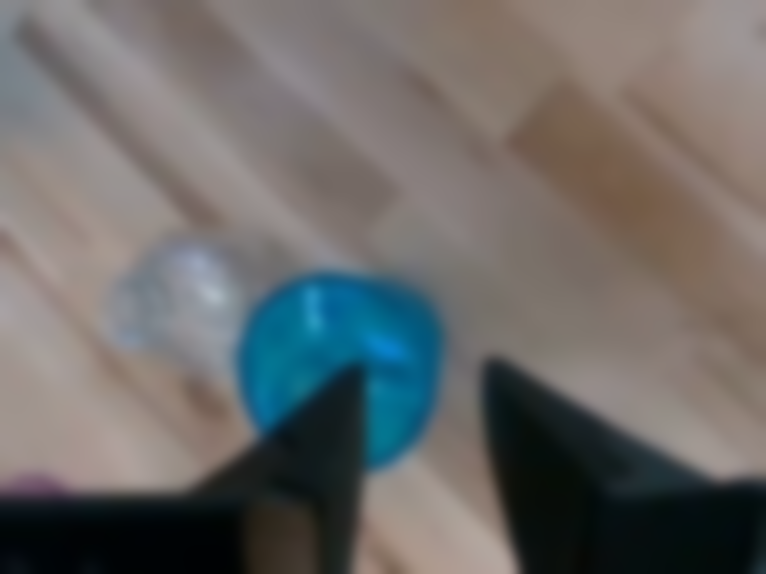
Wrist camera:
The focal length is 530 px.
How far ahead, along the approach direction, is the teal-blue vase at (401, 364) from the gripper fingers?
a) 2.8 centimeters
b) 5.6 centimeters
b)
